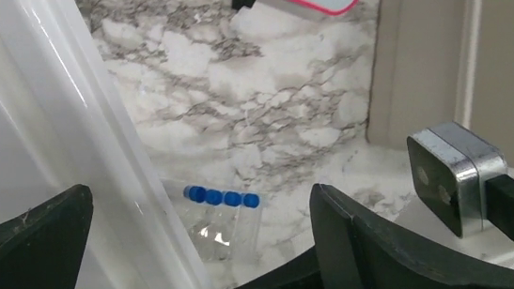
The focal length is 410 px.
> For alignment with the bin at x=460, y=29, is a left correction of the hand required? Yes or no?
no
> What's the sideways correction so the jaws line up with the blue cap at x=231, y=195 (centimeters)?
right 1.5 cm
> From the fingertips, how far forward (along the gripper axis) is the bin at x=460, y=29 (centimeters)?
31.4 cm
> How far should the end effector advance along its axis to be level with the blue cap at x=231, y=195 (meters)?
0.103 m
